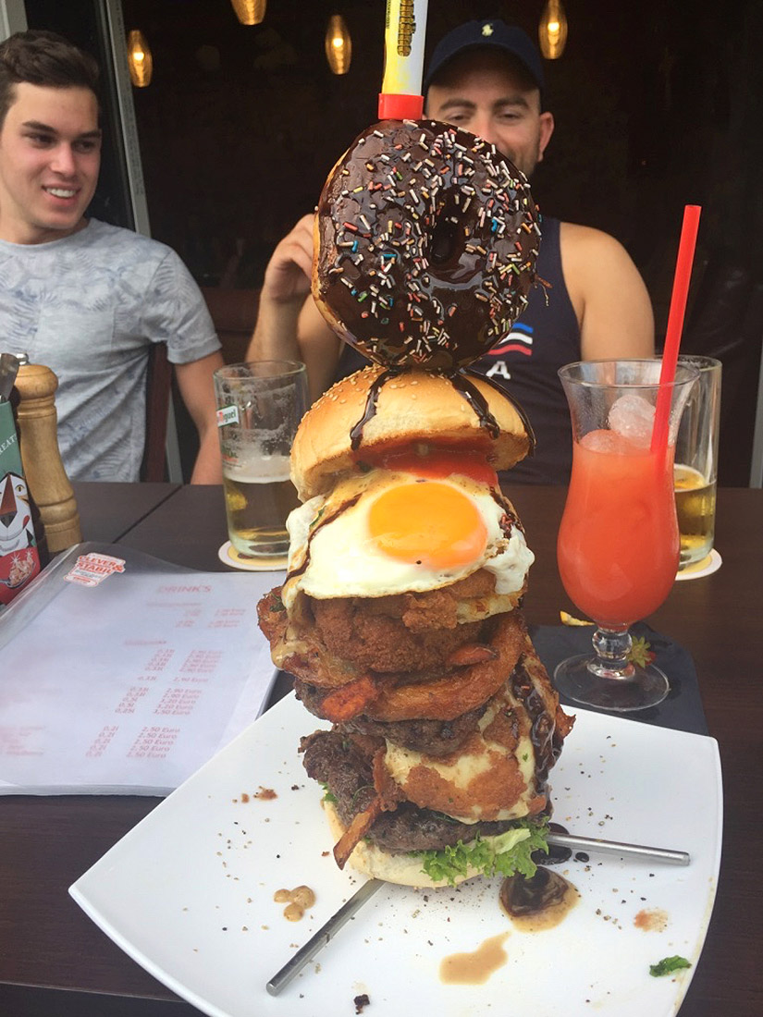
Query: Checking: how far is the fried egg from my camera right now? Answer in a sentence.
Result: It's roughly 54.5 centimeters from the lens.
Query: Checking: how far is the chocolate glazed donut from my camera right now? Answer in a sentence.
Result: It's roughly 53.3 centimeters from the lens.
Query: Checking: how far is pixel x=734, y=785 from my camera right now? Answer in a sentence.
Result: It's roughly 62.8 centimeters from the lens.
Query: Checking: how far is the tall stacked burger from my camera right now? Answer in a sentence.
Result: It's roughly 54.3 centimeters from the lens.
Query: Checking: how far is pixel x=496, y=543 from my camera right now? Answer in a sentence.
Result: It's roughly 55.5 centimeters from the lens.
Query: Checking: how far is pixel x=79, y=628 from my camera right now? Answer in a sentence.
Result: It's roughly 81.7 centimeters from the lens.
